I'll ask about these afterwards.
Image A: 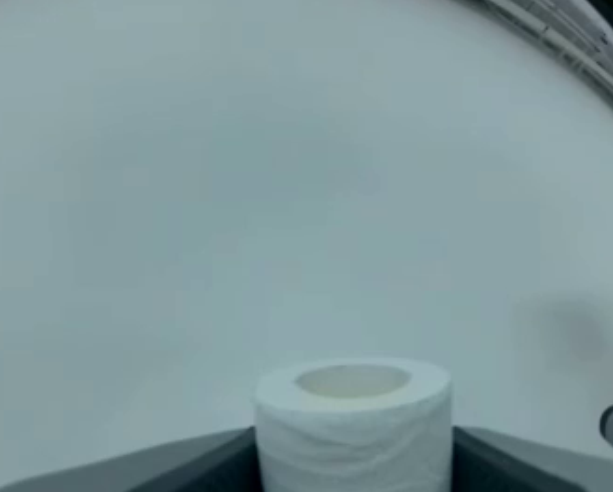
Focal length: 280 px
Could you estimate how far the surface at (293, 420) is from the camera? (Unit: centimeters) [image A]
5.5
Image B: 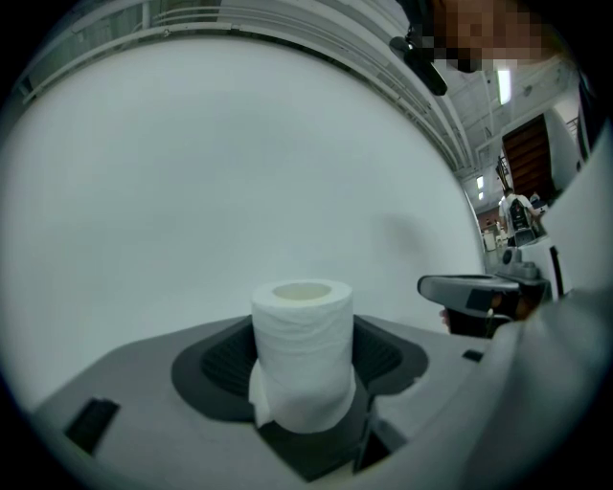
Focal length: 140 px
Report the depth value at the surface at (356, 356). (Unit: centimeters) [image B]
8.5
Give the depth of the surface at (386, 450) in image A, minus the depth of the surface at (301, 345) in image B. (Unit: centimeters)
-2.4
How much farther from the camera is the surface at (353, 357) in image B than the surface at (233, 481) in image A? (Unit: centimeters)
2.8
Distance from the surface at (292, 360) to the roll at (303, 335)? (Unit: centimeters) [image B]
2.4
